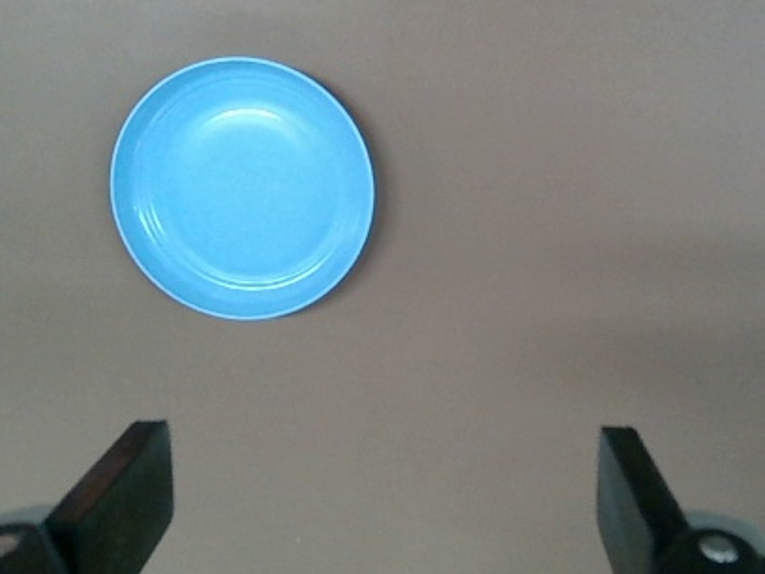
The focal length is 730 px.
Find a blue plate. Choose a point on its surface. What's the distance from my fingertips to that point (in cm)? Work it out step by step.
Where the fingertips would meet: at (391, 443), depth ~ 16.4 cm
Blue plate: at (240, 171), depth ~ 55.7 cm
Forward = object depth - fingertip depth = 55.7 - 16.4 = 39.3 cm
Right of the fingertips ~ -14.2 cm
Down from the fingertips ~ -6.6 cm
Total distance = sqrt(forward**2 + right**2 + down**2) = sqrt(39.3**2 + (-14.2)**2 + (-6.6)**2) = 42.3 cm
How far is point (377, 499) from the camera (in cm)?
59.8
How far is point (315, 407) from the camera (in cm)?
58.8
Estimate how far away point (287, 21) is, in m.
0.546
